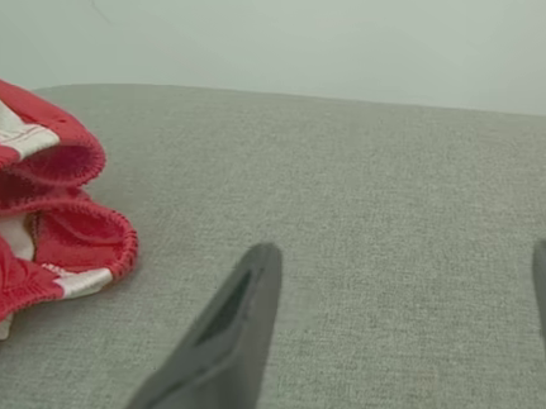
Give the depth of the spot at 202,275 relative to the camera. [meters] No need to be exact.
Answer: In camera coordinates, the spot at 202,275 has a depth of 0.29 m.
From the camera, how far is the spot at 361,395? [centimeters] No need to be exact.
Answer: The spot at 361,395 has a depth from the camera of 23 cm.
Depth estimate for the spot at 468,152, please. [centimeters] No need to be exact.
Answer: The estimated depth of the spot at 468,152 from the camera is 39 cm.
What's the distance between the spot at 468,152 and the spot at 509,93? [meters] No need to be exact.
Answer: distance from the spot at 468,152 to the spot at 509,93 is roughly 0.30 m
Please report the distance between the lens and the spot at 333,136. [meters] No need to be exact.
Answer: The distance between the lens and the spot at 333,136 is 0.42 m.
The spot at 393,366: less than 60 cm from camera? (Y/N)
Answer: Y
